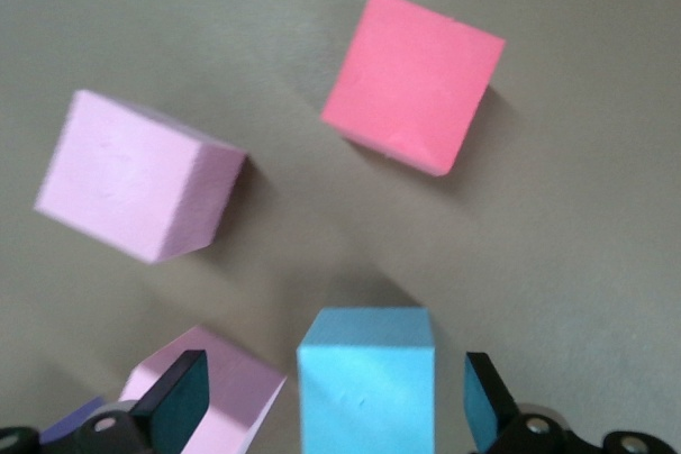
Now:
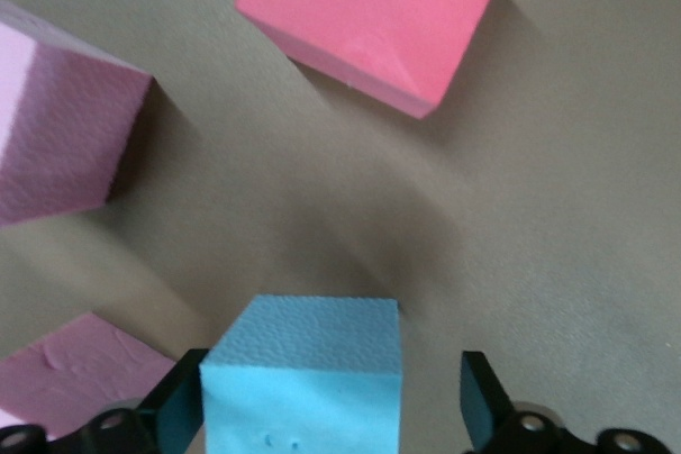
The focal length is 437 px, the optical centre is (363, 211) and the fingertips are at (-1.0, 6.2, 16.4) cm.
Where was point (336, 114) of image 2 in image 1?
[377, 174]
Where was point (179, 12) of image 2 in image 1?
[266, 109]
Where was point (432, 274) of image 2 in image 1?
[450, 289]
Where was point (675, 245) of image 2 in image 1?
[632, 261]
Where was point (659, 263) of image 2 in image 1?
[621, 275]
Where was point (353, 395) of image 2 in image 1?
[400, 366]
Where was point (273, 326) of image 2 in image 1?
[341, 324]
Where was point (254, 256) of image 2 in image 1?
[318, 281]
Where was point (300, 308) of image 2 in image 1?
[357, 314]
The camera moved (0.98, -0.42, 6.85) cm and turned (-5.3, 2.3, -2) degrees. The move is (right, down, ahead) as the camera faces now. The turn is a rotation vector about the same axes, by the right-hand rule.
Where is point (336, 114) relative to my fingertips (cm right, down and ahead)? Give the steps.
In image 1: (377, 174)
Lens distortion: small
Without the rotation = (377, 174) rotated by (5.3, -2.3, 2) degrees = (362, 133)
Parallax in x = 362 - 336 = 26 px
Pixels from centre = 362 - 363 = -1 px
Depth = (focal length * move right - pixels from centre * move ahead) / parallax = (437 * 0.98 - (-1) * 6.85) / 26 = (428.26 - (-6.85)) / 26 = 435.11 / 26 = 16.7 cm
Right of the camera = (x - centre x) * depth / focal length = (336 - 363) * 16.7 / 437 = -1.0 cm
Down from the camera = (y - centre y) * depth / focal length = (114 - 211) * 16.7 / 437 = -3.7 cm
From the fingertips = (right, down, depth) - fingertips = (-1.0, -3.7, 16.7) - (-1.0, 6.2, 16.4) = (0.0, -9.9, 0.3) cm
Would closing now pinch that exact spot? no
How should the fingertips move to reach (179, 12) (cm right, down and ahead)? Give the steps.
In image 1: (266, 109)
Lens distortion: small
Without the rotation = (266, 109) rotated by (5.3, -2.3, 2) degrees = (249, 60)
Parallax in x = 249 - 179 = 70 px
Pixels from centre = 249 - 363 = -114 px
Depth = (focal length * move right - pixels from centre * move ahead) / parallax = (437 * 0.98 - (-114) * 6.85) / 70 = (428.26 - (-780.9)) / 70 = 1209.16 / 70 = 17.3 cm
Right of the camera ≈ -7.4 cm
Down from the camera ≈ -8.0 cm
From the fingertips = (right, down, depth) - fingertips = (-7.4, -8.0, 17.3) - (-1.0, 6.2, 16.4) = (-6.4, -14.2, 0.9) cm
Would closing now pinch that exact spot? no
